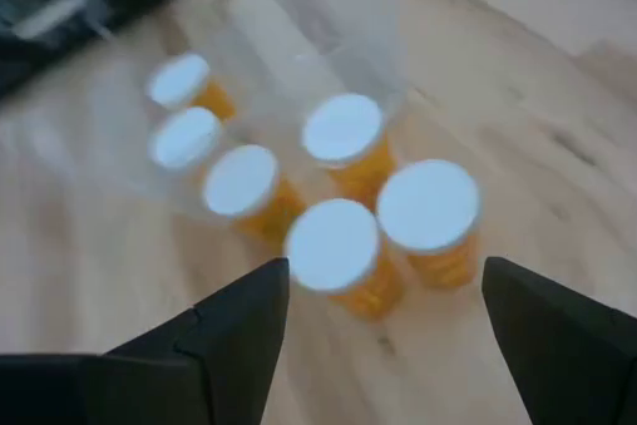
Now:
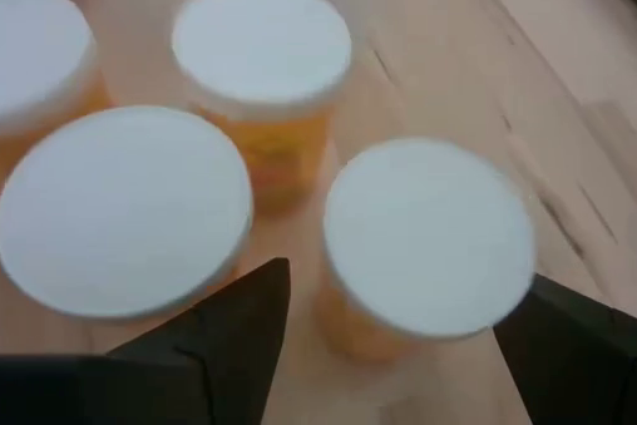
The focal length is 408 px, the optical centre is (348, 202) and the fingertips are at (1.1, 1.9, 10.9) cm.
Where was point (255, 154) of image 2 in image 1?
[360, 180]
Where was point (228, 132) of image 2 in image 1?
[341, 175]
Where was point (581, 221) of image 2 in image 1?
[587, 141]
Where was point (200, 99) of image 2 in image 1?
[323, 165]
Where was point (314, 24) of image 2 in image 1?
[362, 111]
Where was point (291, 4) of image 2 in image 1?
[349, 106]
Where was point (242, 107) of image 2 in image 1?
[342, 161]
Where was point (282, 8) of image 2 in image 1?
[346, 110]
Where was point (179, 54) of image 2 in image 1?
[308, 146]
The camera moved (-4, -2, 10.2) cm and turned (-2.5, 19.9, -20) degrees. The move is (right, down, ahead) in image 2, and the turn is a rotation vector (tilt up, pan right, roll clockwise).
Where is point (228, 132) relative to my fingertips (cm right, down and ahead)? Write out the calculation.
In image 1: (341, 175)
Lens distortion: small
With the camera's turn undone = (341, 175) rotated by (2.5, -19.9, 20) degrees = (209, 128)
Parallax in x = 209 - 228 = -19 px
Pixels from centre = 209 - 348 = -139 px
Depth = (focal length * move right - pixels from centre * move ahead) / parallax = (408 * (-4) - (-139) * 10.2) / (-19) = (-1632 - (-1417.8)) / (-19) = -214.2 / (-19) = 11.3 cm
Right of the camera = (x - centre x) * depth / focal length = (228 - 348) * 11.3 / 408 = -3.3 cm
Down from the camera = (y - centre y) * depth / focal length = (132 - 202) * 11.3 / 408 = -1.9 cm
Offset = (right, down, depth) - fingertips = (-3.3, -1.9, 11.3) - (1.1, 1.9, 10.9) = (-4.4, -3.8, 0.4) cm
Between the fingers? no
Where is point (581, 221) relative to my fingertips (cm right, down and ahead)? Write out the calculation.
In image 1: (587, 141)
Lens distortion: small
With the camera's turn undone = (587, 141) rotated by (2.5, -19.9, 20) degrees = (434, 184)
Parallax in x = 434 - 581 = -147 px
Pixels from centre = 434 - 348 = 86 px
Depth = (focal length * move right - pixels from centre * move ahead) / parallax = (408 * (-4) - 86 * 10.2) / (-147) = (-1632 - 877.2) / (-147) = -2509.2 / (-147) = 17.1 cm
Right of the camera = (x - centre x) * depth / focal length = (581 - 348) * 17.1 / 408 = 9.8 cm
Down from the camera = (y - centre y) * depth / focal length = (221 - 202) * 17.1 / 408 = 0.8 cm
Offset = (right, down, depth) - fingertips = (9.8, 0.8, 17.1) - (1.1, 1.9, 10.9) = (8.7, -1.1, 6.2) cm
Between the fingers? no
